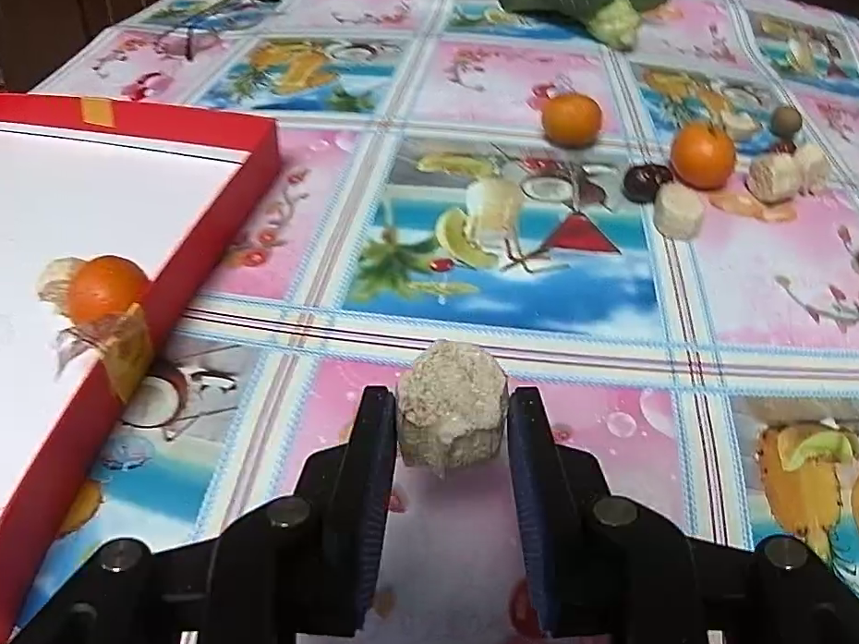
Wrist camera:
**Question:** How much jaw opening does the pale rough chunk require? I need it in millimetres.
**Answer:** 22 mm.

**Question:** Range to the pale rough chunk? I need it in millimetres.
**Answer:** 113 mm.

